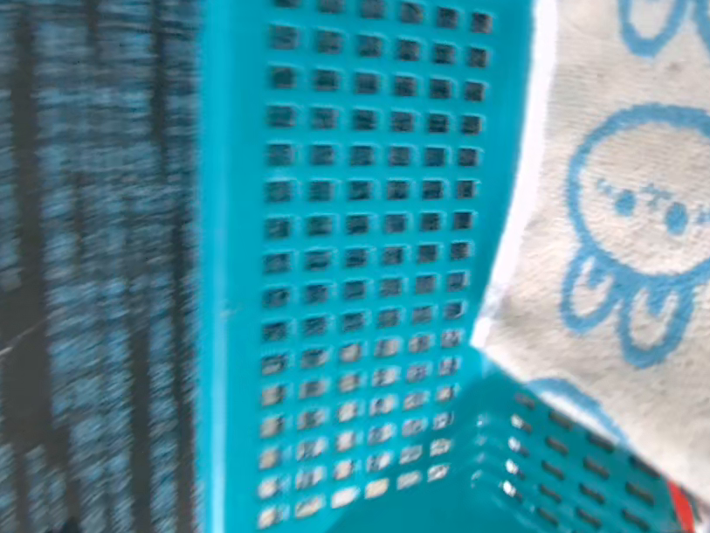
The point at (x=397, y=86) and the point at (x=334, y=86): distance? [metres]

About 0.022 m

please estimate depth for the point at (x=43, y=44)
[metres]

About 0.165 m

the camera and the point at (x=595, y=79) less than 0.4 m apart?

Yes

Estimate the real-world distance between the point at (x=395, y=324) and the point at (x=360, y=245). [metres]

About 0.031 m

distance from camera to the point at (x=395, y=324)? [metres]

About 0.207 m

How far is the point at (x=334, y=86) from me, looking through this camera? [metres]

About 0.180 m

What is the depth value of the point at (x=308, y=477)? [metres]

About 0.211 m

